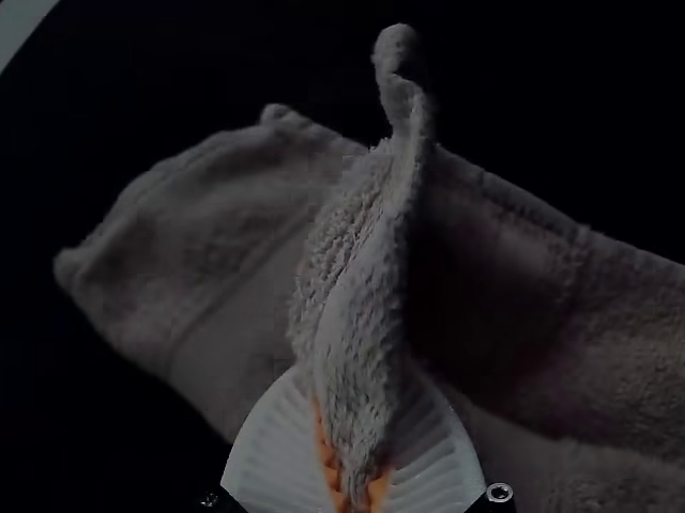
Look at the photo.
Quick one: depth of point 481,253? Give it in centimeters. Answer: 18.8
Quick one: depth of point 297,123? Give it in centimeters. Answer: 24.6
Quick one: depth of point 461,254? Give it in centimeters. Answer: 18.7
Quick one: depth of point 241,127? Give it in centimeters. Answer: 28.0
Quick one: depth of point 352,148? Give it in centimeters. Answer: 23.9
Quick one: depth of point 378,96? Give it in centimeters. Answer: 25.9
